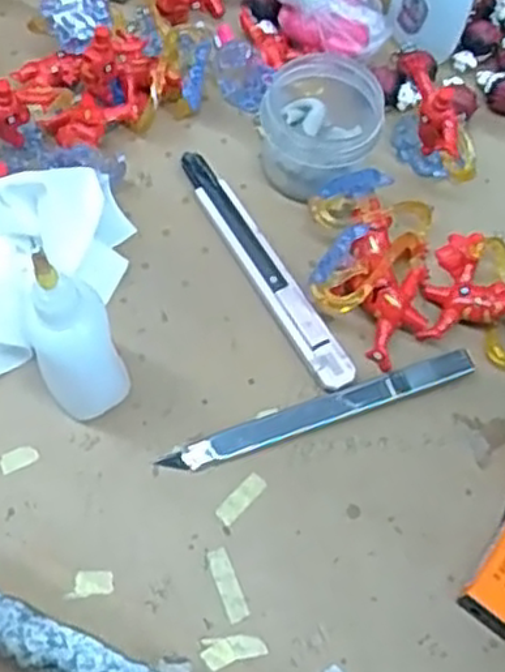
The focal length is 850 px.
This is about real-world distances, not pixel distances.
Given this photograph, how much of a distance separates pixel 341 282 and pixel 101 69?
0.485 ft

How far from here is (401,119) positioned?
42.2 cm

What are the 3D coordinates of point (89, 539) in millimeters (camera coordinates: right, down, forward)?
(-61, 76, 323)

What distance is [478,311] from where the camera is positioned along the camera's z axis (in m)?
0.367

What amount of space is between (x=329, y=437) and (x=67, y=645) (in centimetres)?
12.6

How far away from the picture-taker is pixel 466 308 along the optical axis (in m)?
0.368

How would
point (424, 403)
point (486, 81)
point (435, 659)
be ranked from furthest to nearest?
point (486, 81) > point (424, 403) > point (435, 659)

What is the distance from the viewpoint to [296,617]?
318mm

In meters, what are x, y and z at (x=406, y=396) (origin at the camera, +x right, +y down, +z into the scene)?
(0.063, 0.024, 0.356)

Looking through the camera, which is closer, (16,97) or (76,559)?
(76,559)

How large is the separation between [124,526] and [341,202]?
166 millimetres

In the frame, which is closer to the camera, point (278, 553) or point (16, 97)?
point (278, 553)

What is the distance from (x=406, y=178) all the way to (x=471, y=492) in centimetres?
15.5

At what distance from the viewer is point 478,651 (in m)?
0.319

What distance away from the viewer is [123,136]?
1.328 ft

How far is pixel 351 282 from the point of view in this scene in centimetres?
36.0

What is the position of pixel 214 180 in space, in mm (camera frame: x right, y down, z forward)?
(-18, -73, 393)

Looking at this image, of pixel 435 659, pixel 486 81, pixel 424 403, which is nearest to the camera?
pixel 435 659

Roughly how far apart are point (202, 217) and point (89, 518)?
0.144 metres

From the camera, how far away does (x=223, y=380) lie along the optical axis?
0.356 meters

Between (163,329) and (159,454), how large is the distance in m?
0.056

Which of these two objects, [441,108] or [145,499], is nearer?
[145,499]

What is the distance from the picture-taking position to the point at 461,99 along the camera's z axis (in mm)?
417
